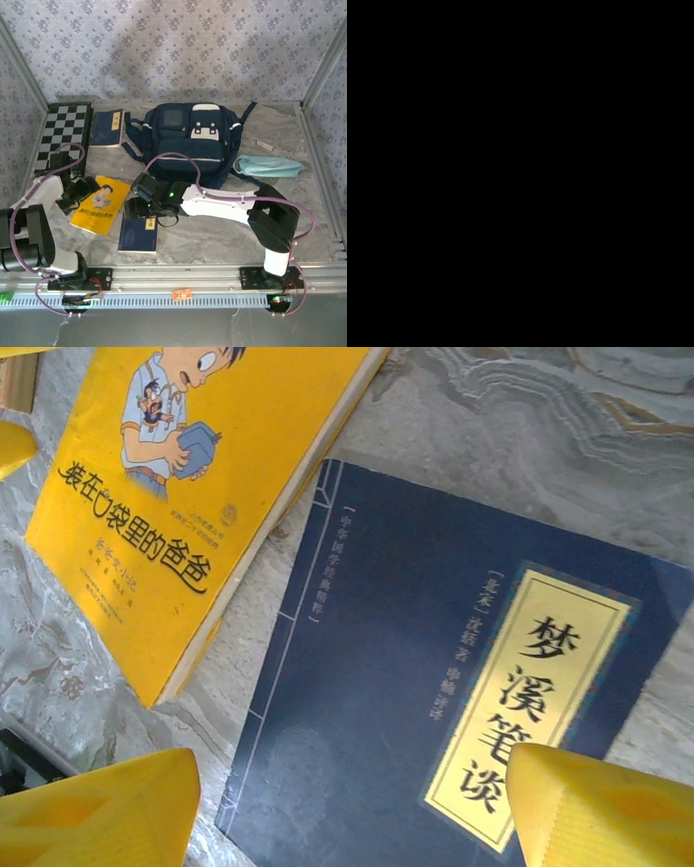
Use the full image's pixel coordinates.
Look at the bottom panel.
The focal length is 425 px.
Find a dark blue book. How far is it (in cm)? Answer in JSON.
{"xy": [434, 673], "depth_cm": 15.7}
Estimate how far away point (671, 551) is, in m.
0.127
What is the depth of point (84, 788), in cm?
7.3
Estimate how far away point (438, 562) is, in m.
0.153
